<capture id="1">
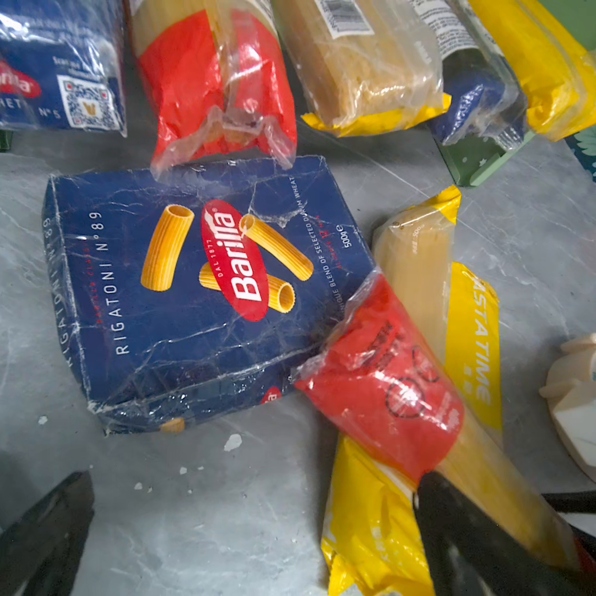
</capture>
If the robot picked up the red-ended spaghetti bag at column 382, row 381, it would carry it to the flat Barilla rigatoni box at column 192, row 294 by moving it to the left in the frame.
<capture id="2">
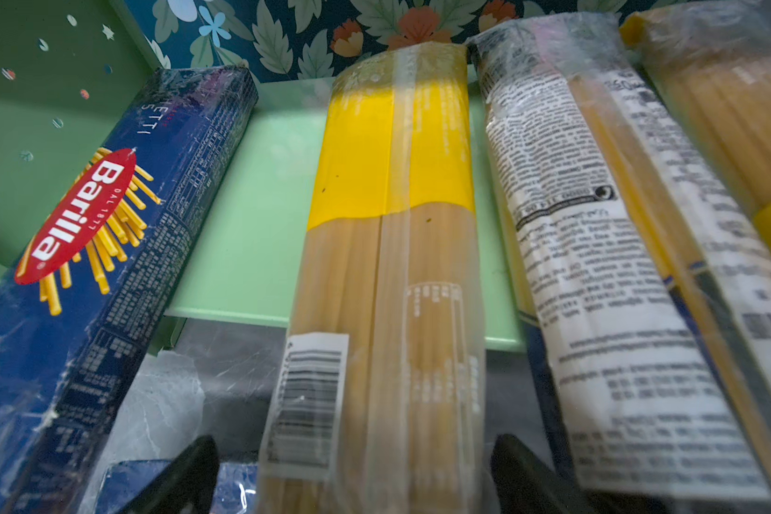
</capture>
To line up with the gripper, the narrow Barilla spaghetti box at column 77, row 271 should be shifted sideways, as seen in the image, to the right.
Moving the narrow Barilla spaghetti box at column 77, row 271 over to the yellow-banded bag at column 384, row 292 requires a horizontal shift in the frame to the right.
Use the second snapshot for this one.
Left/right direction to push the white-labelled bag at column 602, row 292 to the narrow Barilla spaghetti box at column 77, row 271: left.
